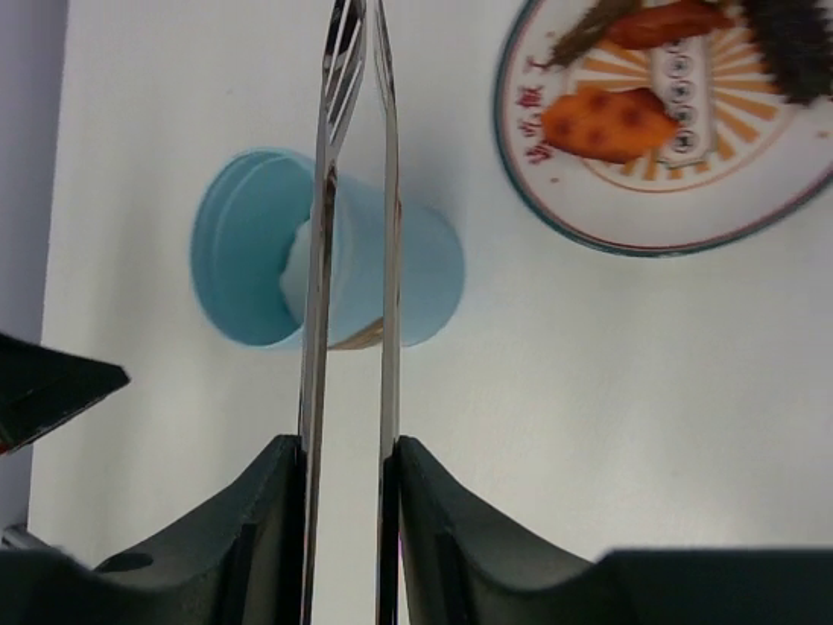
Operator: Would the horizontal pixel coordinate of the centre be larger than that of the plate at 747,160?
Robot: no
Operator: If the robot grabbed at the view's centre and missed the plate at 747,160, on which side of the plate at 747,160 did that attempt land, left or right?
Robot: left
